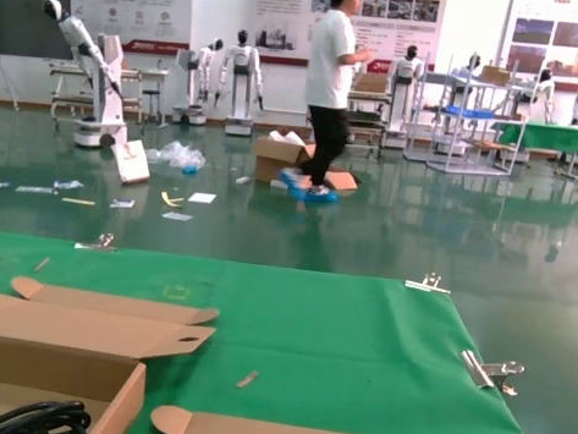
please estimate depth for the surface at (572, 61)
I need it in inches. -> Approximately 251.6 in.
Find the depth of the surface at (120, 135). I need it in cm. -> About 568.5 cm.
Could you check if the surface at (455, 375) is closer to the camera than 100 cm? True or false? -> True
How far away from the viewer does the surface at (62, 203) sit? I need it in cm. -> About 351.5 cm from the camera.
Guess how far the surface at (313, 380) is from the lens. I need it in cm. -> Looks like 55.0 cm.
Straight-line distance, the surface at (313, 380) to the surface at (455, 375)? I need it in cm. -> My estimate is 18.4 cm.
